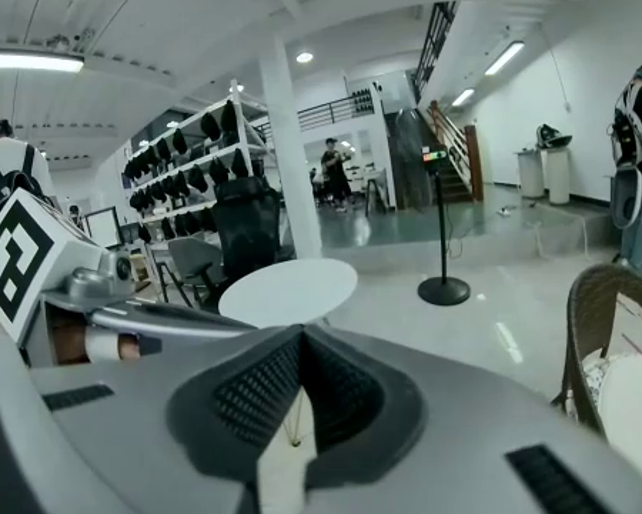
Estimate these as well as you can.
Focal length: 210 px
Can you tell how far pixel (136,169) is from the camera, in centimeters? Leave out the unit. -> 187.3
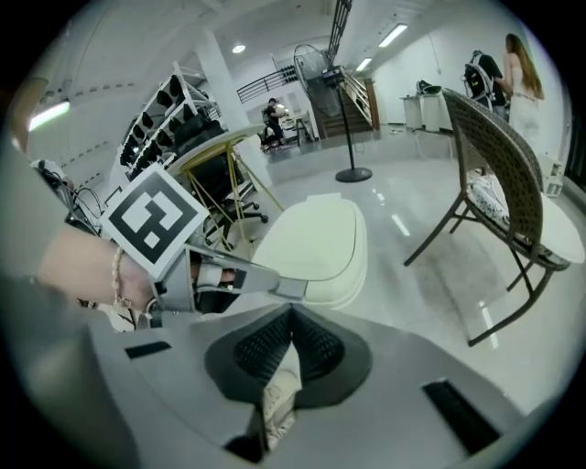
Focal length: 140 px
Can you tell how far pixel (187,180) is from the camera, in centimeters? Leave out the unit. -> 104.1
